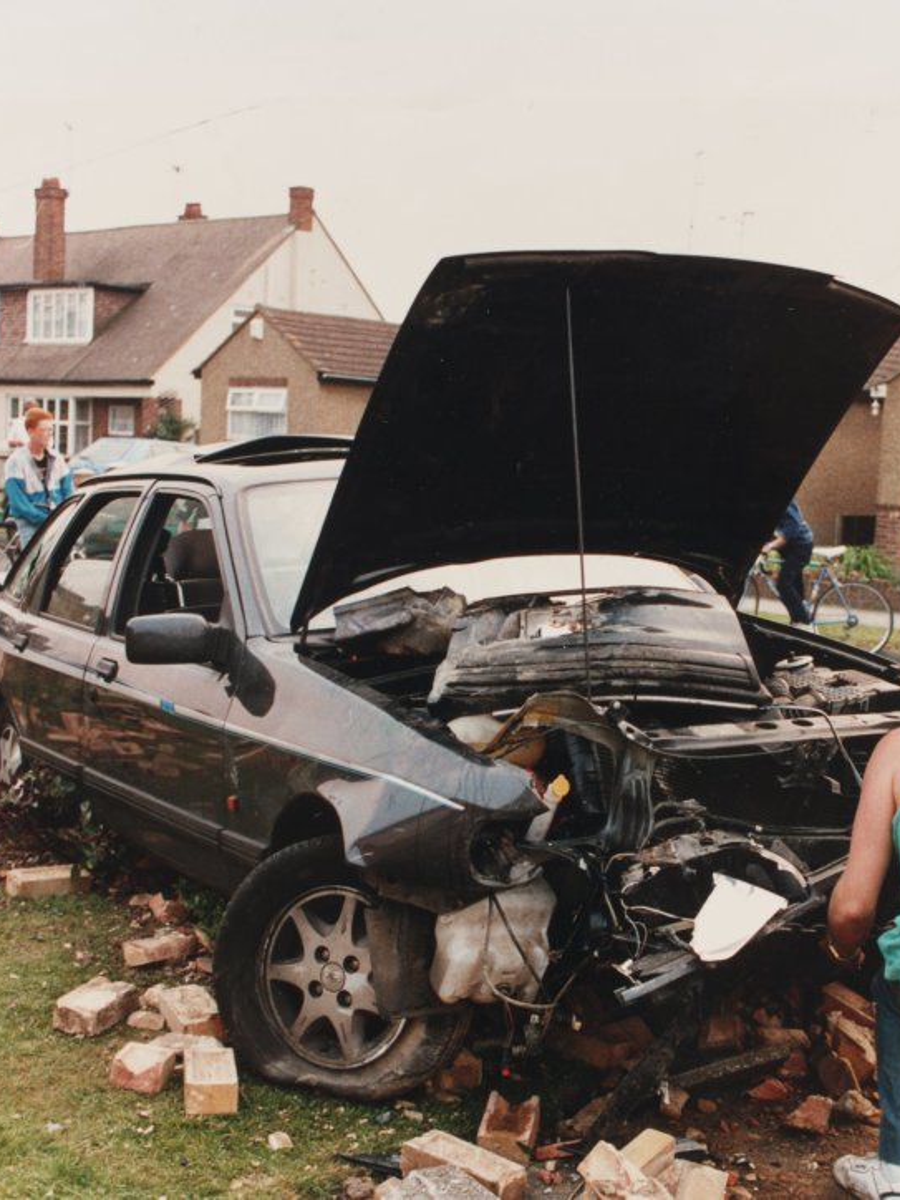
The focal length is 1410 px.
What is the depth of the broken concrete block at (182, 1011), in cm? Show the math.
Endpoints: (142, 1001), (218, 1009)
Real span ≈ 22.6 cm
Span in pixels = √((218 - 142)² + (1009 - 1001)²) = 76 px
Depth = focal length × real span / span in pixels = 1410 × 22.6 / 76 = 419.3 cm
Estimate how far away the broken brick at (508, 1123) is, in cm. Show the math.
Endpoints: (534, 1095), (518, 1162)
Real span ≈ 18.0 cm
Span in pixels = √((534 - 518)² + (1162 - 1095)²) = 69 px
Depth = focal length × real span / span in pixels = 1410 × 18.0 / 69 = 367.8 cm
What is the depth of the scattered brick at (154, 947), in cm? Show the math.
Endpoints: (121, 954), (197, 941)
Real span ≈ 25.9 cm
Span in pixels = √((197 - 121)² + (954 - 941)²) = 77 px
Depth = focal length × real span / span in pixels = 1410 × 25.9 / 77 = 474.3 cm
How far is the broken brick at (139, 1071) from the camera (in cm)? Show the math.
Endpoints: (108, 1068), (176, 1068)
Real span ≈ 18.7 cm
Span in pixels = 176 - 108 = 68 px
Depth = focal length × real span / span in pixels = 1410 × 18.7 / 68 = 387.8 cm
